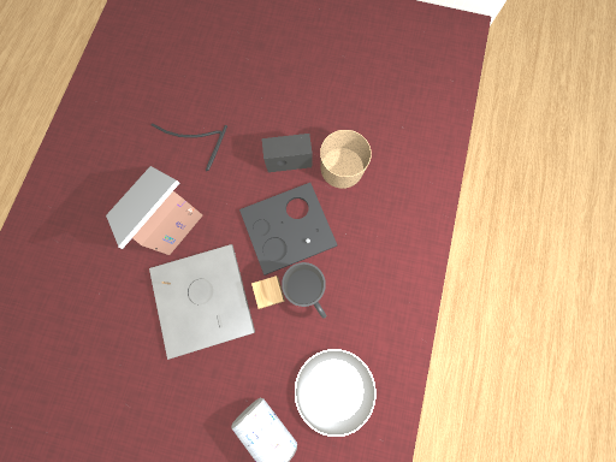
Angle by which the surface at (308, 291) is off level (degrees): 0
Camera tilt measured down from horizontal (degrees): 78
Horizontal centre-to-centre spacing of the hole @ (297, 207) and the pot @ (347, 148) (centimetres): 14.2
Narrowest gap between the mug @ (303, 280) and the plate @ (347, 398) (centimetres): 6.7
